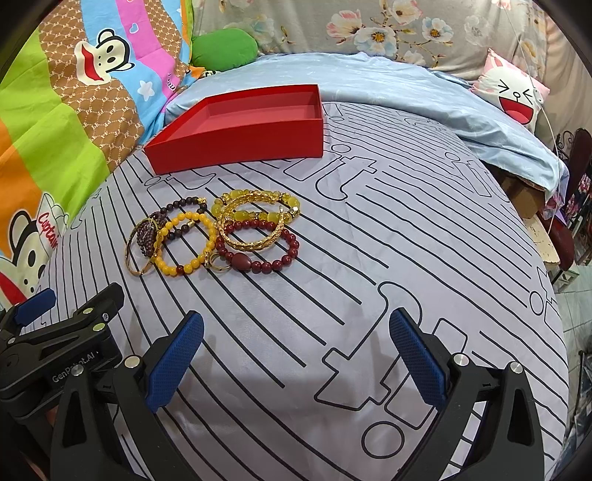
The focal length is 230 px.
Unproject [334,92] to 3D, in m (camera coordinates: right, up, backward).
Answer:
(0.081, 0.319, -0.416)

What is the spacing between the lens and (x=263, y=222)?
0.195 metres

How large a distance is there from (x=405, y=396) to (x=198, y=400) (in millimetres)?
126

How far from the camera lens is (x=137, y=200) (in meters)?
0.247

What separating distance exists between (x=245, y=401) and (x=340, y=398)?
55mm

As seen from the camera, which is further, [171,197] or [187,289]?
[171,197]

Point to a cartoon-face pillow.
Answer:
[514, 96]

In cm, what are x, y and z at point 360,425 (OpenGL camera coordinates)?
(3.7, -10.4, -9.4)

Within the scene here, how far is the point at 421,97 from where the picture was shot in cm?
41.2

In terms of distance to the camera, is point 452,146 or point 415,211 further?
point 452,146

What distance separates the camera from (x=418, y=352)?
75 millimetres

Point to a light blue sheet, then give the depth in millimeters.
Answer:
(407, 89), 456 millimeters

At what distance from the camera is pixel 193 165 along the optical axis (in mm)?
271

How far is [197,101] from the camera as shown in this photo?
18.12 inches

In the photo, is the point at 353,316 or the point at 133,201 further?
the point at 133,201

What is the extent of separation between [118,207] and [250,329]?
262 mm

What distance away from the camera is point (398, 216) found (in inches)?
7.65

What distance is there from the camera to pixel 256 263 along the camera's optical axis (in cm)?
16.6

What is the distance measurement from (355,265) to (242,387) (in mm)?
115

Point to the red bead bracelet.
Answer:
(259, 252)
